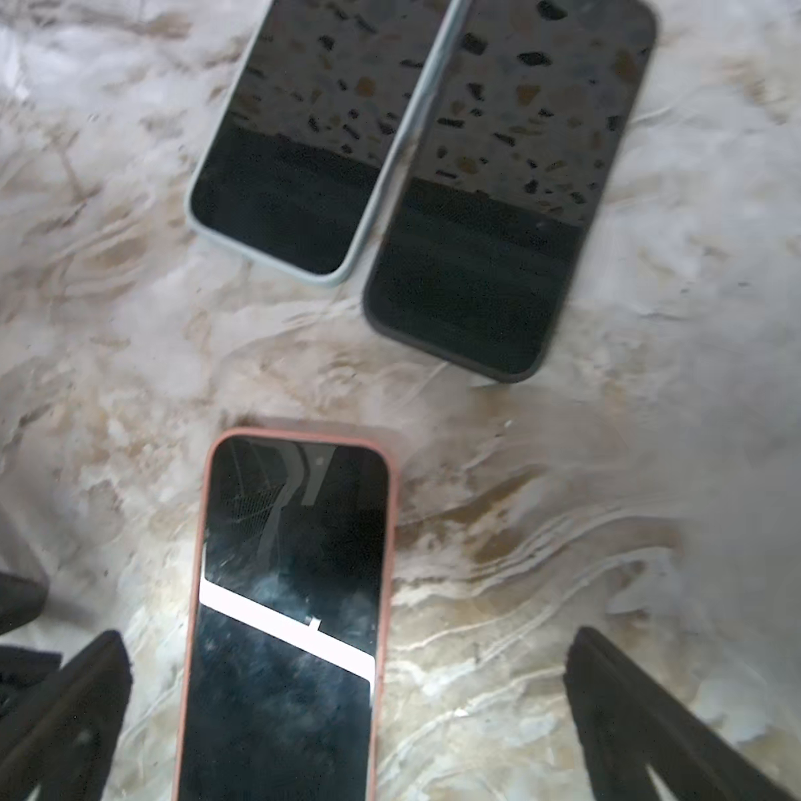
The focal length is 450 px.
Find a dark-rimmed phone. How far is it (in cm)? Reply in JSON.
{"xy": [501, 187], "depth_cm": 17.3}
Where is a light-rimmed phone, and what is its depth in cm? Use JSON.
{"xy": [294, 132], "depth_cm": 18.1}
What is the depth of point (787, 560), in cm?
16.5
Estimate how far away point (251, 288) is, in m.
0.188
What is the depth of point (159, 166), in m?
0.195
